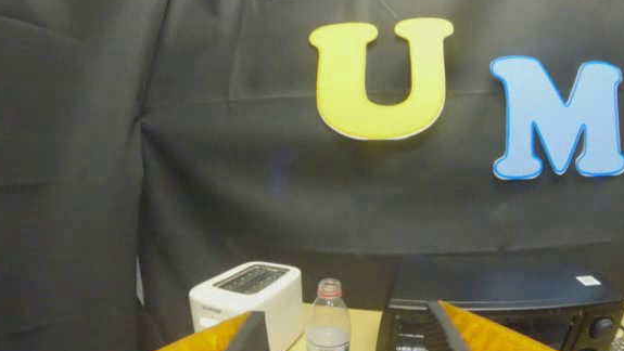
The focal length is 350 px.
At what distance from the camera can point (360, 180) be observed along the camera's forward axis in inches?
31.16

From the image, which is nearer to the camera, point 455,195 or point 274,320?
point 274,320

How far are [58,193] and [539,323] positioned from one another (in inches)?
37.01

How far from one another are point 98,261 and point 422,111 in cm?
89.0

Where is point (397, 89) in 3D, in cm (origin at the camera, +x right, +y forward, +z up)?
(20.4, 78.9, 23.4)

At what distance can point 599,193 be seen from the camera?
2.013 ft

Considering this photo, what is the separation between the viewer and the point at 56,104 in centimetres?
63.4

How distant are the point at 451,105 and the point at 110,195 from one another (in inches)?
34.30

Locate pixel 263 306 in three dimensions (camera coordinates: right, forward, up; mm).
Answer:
(-79, 508, -233)

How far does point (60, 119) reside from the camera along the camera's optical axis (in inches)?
25.41

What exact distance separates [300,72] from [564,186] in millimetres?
725

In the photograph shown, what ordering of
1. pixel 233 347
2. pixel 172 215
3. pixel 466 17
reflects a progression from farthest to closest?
pixel 172 215
pixel 466 17
pixel 233 347

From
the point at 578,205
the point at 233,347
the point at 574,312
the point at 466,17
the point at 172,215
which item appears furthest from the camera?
the point at 172,215

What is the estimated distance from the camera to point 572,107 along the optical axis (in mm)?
643

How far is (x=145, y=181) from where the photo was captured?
0.92 meters

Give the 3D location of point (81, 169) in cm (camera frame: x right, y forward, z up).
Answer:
(-55.3, 70.4, 0.9)

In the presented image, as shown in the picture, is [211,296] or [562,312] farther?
[211,296]

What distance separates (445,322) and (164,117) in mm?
982

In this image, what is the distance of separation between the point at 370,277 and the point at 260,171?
39.8 cm

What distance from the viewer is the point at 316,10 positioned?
85.5cm

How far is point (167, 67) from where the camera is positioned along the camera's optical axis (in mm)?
939

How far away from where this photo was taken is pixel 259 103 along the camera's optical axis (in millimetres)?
872

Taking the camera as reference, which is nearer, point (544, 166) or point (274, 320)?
point (274, 320)
